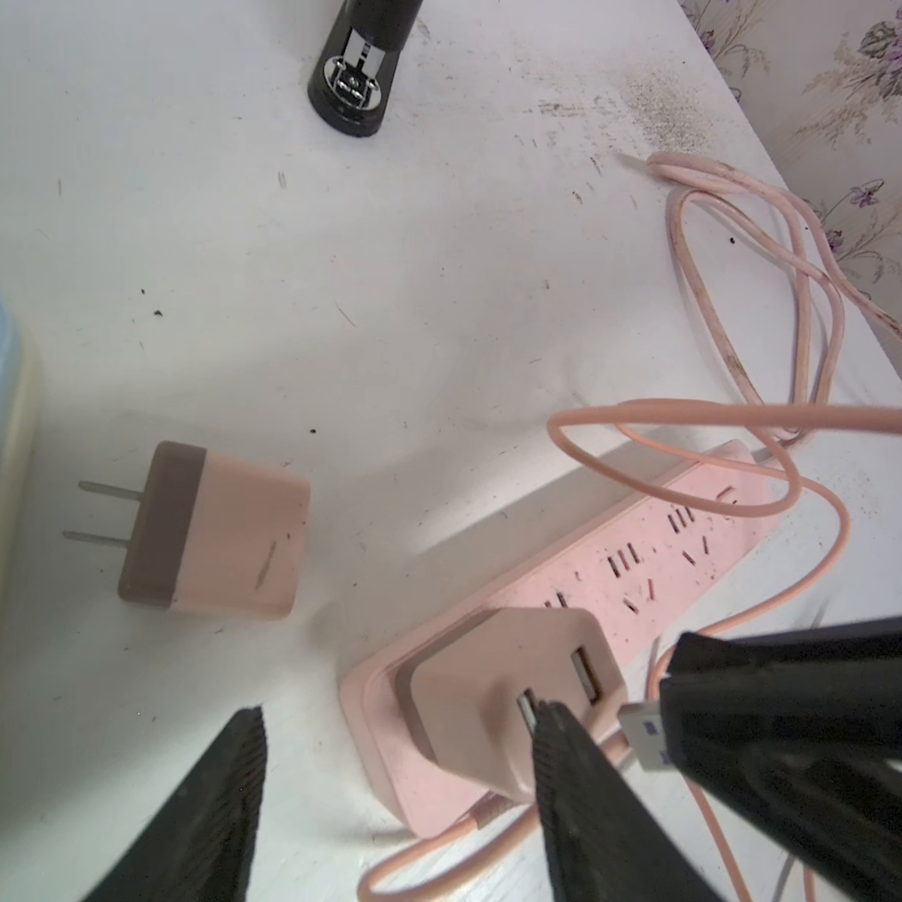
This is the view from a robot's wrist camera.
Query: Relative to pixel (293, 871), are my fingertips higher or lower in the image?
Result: Higher
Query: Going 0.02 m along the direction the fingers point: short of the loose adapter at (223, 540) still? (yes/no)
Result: Yes
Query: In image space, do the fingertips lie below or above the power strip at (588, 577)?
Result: Below
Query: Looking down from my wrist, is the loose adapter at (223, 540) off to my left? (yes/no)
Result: Yes
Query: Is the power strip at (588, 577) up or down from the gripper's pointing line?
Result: Down
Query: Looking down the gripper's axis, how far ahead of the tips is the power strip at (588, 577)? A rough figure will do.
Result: 0.08 m
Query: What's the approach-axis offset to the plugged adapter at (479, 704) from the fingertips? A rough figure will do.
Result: 0.01 m
